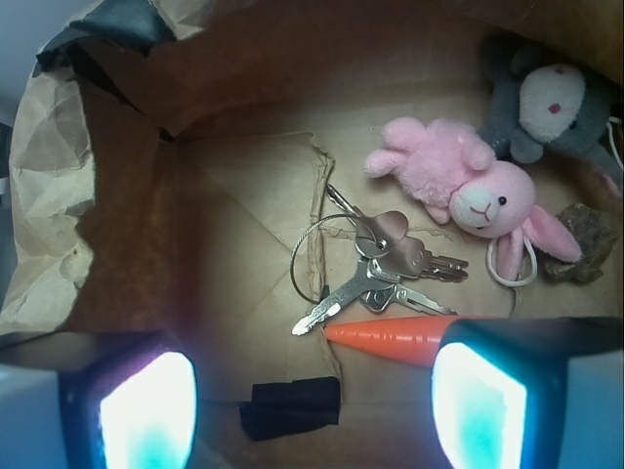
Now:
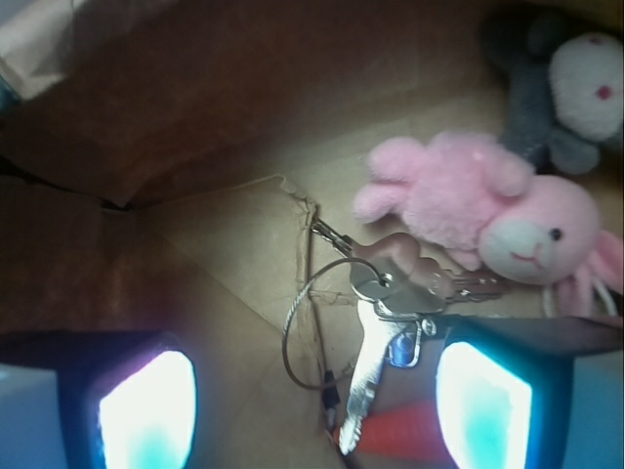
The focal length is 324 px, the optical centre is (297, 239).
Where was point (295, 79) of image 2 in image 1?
[334, 57]
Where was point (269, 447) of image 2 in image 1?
[272, 339]
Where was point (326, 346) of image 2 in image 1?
[327, 267]
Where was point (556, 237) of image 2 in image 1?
[502, 203]
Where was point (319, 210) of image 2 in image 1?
[335, 165]
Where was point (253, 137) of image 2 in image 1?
[289, 97]
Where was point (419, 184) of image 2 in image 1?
[416, 153]
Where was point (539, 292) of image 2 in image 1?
[486, 246]
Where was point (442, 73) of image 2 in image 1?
[446, 73]
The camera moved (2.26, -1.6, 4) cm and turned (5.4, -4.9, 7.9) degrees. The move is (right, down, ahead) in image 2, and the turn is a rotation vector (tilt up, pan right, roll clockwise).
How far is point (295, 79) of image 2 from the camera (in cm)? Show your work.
Same point in image 1: (334, 57)
Lens distortion: small
With the camera's turn undone = (334, 57) rotated by (-5.4, 4.9, -7.9) degrees = (337, 89)
Shift in x = 337 - 295 = 42 px
Pixels from centre = 337 - 297 = 40 px
Depth = (focal length * move right - pixels from centre * move ahead) / shift = (324 * 2.26 - 40 * 4) / 42 = (732.24 - 160) / 42 = 572.24 / 42 = 13.6 cm
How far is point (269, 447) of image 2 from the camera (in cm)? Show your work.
Same point in image 1: (272, 339)
Lens distortion: too large to triangulate
Depth ≈ 13.3 cm
